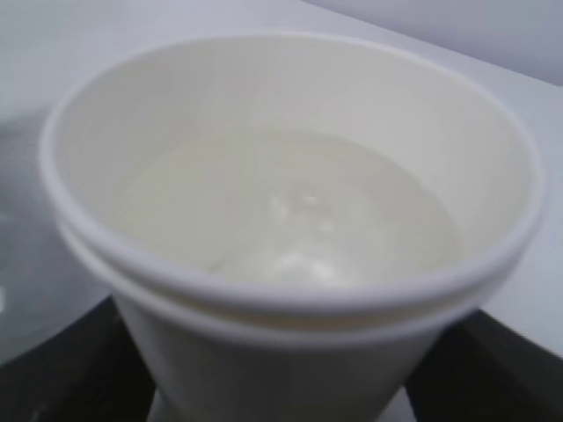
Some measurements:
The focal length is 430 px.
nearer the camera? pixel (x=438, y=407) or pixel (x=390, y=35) pixel (x=438, y=407)
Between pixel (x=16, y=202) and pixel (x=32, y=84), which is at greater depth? pixel (x=32, y=84)
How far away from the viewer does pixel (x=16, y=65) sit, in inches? about 11.1 in
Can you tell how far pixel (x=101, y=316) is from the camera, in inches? about 3.4 in
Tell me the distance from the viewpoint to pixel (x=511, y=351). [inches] about 3.0 in
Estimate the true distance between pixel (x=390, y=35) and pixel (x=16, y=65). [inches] about 11.1 in
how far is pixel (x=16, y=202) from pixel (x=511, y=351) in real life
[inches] about 7.1 in
